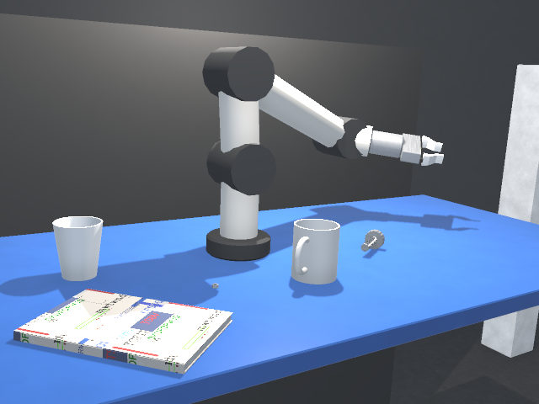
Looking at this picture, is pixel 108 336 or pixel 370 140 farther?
pixel 370 140

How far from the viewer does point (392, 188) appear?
1788 millimetres

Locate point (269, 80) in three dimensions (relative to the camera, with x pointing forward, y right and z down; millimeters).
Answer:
(1026, 1, -213)

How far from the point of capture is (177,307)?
818 millimetres

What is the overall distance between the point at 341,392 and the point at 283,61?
3.423 feet

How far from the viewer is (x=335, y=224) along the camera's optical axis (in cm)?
100.2

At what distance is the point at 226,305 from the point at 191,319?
0.308ft

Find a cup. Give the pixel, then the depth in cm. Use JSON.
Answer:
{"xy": [78, 246], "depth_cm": 91.6}

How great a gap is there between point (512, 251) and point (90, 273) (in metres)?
0.835

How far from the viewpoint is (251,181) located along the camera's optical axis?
1.049m

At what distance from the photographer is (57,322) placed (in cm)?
75.3

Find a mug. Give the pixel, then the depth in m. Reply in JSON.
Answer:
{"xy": [315, 251], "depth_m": 0.957}

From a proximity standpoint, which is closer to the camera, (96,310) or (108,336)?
(108,336)

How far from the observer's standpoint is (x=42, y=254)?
1.058 meters

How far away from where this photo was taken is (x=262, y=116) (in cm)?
149.0

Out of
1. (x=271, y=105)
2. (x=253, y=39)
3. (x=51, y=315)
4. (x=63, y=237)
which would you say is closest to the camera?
(x=51, y=315)

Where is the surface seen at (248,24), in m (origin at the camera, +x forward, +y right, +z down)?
(3.251, -0.119, -0.983)

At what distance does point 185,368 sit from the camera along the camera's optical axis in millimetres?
672

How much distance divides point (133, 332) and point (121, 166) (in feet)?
2.146
